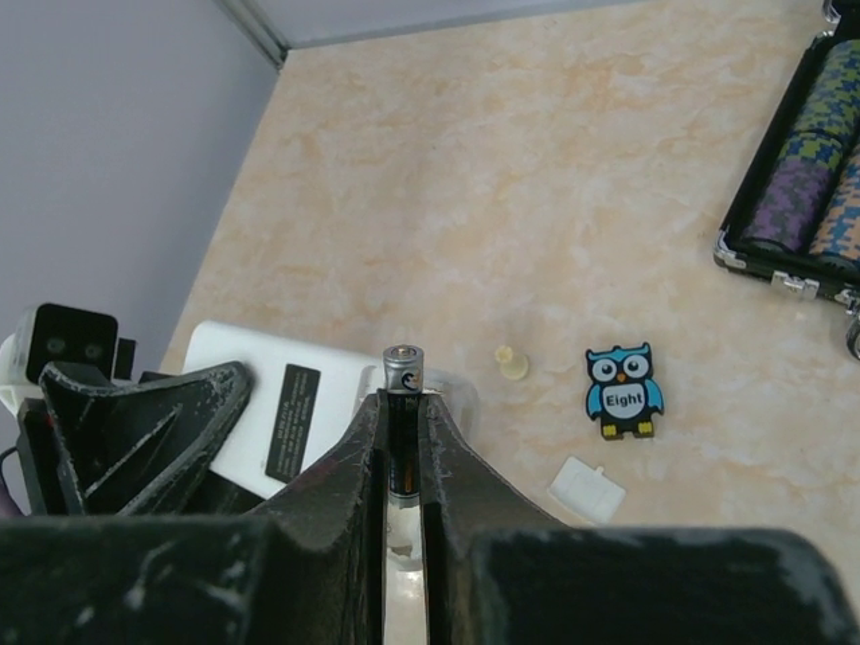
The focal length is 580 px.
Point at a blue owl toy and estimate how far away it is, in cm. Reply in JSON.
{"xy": [625, 397], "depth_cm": 42.9}
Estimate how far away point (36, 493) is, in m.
0.22
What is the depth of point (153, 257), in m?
0.71
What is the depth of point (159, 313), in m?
0.72
